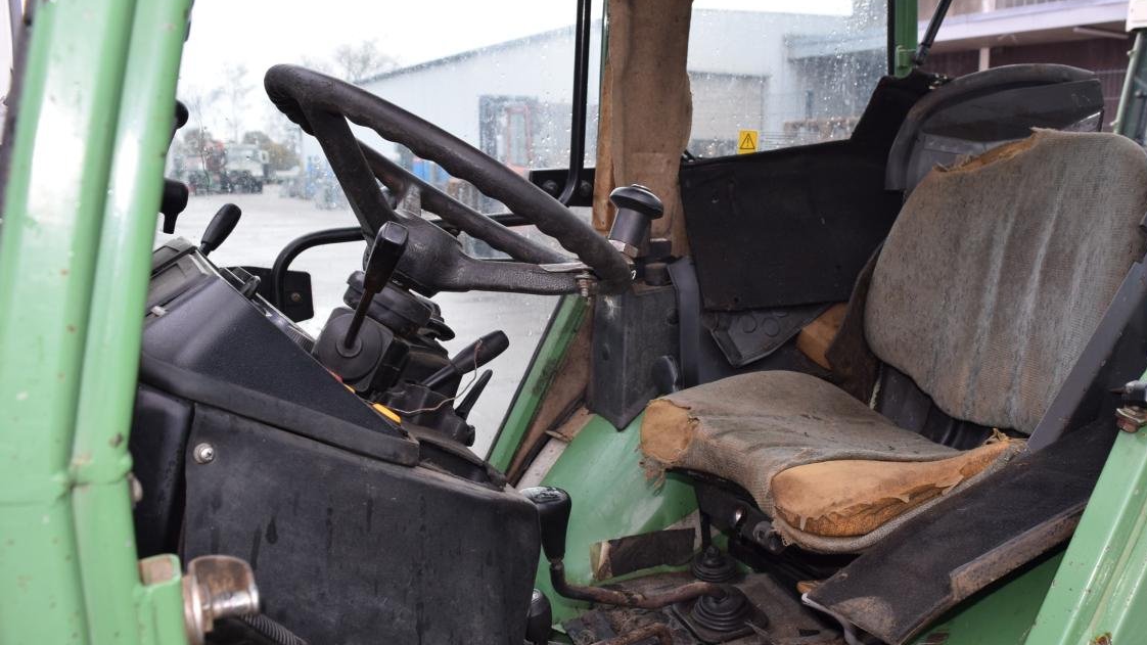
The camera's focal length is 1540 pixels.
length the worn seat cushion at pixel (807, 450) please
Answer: 0.47 m.
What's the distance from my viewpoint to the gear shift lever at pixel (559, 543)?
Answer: 2.09 m.
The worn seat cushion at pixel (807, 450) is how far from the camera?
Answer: 2.08 m.
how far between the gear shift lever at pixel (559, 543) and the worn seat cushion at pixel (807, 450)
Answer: 0.36 m.
